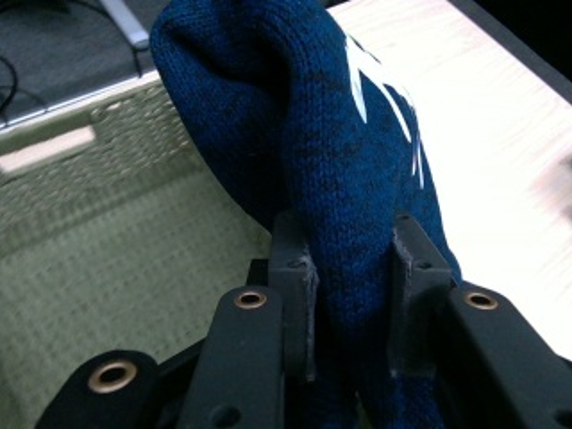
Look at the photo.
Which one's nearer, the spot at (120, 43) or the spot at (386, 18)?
spot at (386, 18)
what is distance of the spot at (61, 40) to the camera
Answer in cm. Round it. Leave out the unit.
145
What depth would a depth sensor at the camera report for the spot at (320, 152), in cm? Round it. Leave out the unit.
8
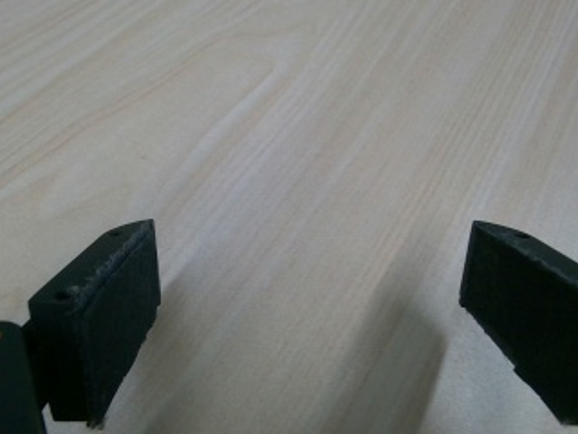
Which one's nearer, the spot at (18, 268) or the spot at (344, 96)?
spot at (18, 268)
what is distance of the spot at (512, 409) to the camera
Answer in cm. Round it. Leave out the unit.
10
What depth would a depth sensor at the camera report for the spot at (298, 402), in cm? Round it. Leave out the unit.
10
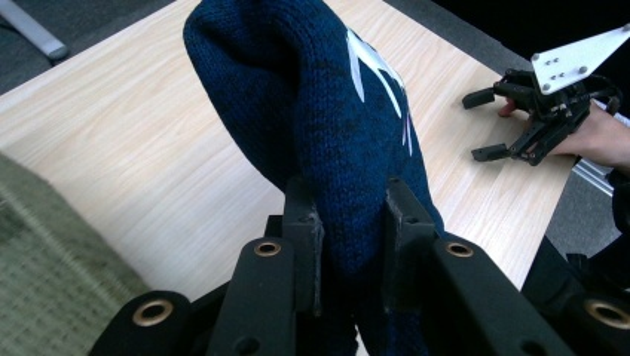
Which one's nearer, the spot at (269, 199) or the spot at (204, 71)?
spot at (204, 71)
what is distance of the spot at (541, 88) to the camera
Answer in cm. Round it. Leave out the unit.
34
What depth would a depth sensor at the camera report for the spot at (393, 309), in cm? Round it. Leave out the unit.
9
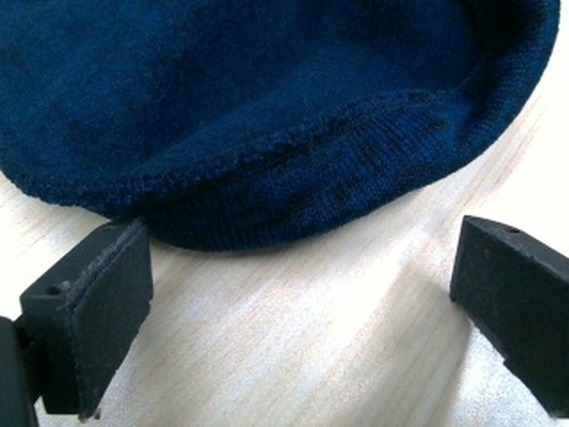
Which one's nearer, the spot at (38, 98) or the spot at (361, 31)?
spot at (38, 98)
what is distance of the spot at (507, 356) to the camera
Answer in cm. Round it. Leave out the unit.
8
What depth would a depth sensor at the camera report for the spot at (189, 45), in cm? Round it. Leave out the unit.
12
